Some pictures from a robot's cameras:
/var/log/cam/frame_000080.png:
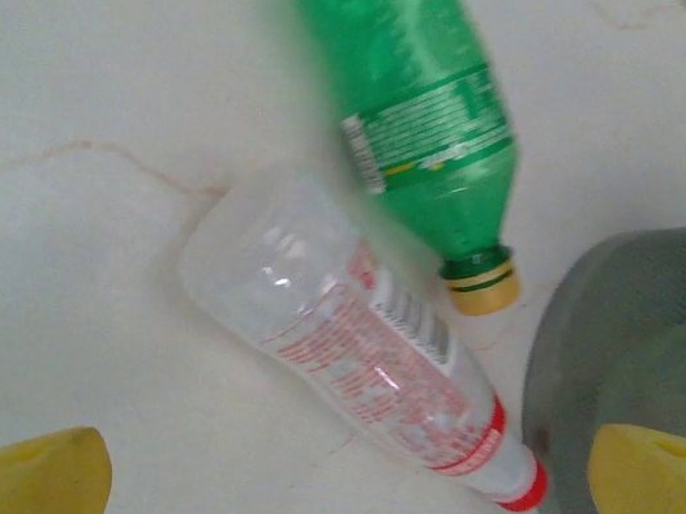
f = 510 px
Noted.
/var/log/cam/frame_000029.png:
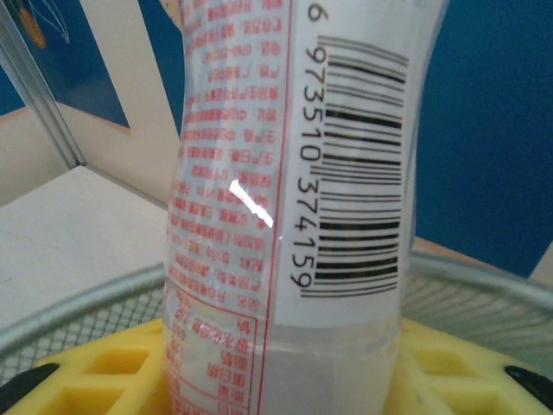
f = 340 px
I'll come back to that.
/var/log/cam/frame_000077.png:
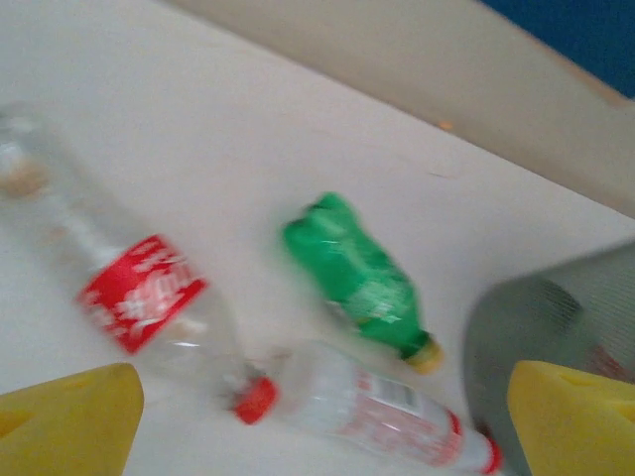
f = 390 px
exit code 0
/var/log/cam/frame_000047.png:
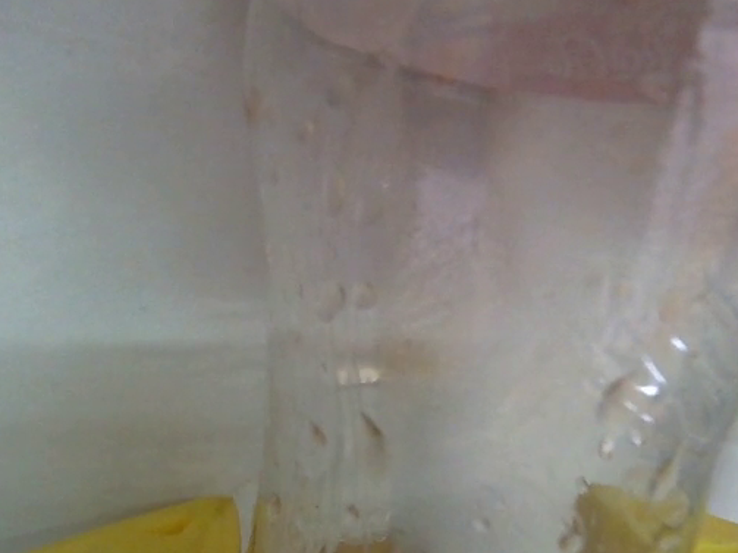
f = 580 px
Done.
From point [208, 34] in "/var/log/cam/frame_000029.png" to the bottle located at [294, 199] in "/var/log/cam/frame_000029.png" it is 3.3 centimetres.
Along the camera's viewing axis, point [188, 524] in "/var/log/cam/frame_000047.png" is 8.0 centimetres out.
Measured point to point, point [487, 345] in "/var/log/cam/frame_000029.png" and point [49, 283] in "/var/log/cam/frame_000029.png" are 53.9 centimetres apart.
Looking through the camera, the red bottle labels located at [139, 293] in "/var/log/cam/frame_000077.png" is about 21.2 centimetres away.
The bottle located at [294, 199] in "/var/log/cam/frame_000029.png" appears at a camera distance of 5.3 centimetres.
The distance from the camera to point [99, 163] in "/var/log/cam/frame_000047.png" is 8.0 centimetres.
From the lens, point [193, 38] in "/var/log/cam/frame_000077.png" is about 35.0 centimetres away.
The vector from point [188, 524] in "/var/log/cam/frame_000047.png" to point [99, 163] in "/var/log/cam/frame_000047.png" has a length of 5.1 centimetres.
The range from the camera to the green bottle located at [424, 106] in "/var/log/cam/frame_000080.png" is 17.7 centimetres.
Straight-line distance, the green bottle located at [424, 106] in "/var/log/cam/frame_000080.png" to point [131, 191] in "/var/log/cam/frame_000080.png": 10.7 centimetres.
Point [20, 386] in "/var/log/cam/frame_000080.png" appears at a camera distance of 16.3 centimetres.
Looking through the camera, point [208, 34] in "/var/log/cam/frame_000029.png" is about 5.9 centimetres away.
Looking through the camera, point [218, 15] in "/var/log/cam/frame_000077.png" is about 37.5 centimetres away.
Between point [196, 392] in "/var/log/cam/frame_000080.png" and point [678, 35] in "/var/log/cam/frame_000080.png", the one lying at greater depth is point [678, 35] in "/var/log/cam/frame_000080.png".
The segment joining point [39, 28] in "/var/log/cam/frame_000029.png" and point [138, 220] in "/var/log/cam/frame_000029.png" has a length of 33.6 centimetres.
